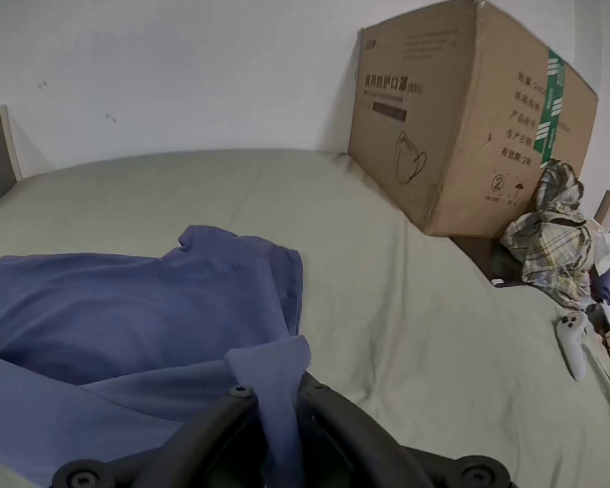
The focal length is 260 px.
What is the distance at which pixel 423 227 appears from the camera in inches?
22.23

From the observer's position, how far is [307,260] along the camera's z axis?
0.450 metres

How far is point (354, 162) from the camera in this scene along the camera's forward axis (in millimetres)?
940

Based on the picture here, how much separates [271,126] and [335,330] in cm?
81.2

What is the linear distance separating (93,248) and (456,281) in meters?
0.721

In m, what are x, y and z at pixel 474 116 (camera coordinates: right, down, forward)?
(0.304, -0.228, 0.378)

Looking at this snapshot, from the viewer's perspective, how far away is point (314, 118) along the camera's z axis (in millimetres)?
914

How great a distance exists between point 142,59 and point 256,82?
44.7 cm

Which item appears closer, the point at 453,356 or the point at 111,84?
the point at 453,356

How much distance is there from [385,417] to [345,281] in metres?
0.221

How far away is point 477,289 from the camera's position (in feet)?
1.382

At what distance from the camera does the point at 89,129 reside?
2.511ft

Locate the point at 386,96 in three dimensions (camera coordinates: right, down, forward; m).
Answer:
(0.250, -0.442, 0.695)

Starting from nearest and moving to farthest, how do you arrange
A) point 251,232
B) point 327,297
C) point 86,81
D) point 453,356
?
point 453,356 → point 327,297 → point 251,232 → point 86,81

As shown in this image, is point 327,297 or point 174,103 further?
point 174,103

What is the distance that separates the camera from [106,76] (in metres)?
0.684

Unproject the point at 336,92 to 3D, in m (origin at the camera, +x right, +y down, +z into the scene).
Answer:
(0.125, -0.555, 0.873)

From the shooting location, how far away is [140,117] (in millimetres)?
800

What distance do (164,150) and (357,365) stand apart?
3.240ft

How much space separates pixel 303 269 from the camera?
0.425 metres

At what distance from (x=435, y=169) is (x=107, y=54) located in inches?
45.72

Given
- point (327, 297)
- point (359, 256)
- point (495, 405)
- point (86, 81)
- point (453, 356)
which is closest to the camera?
point (495, 405)

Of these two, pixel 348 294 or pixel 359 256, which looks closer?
pixel 348 294
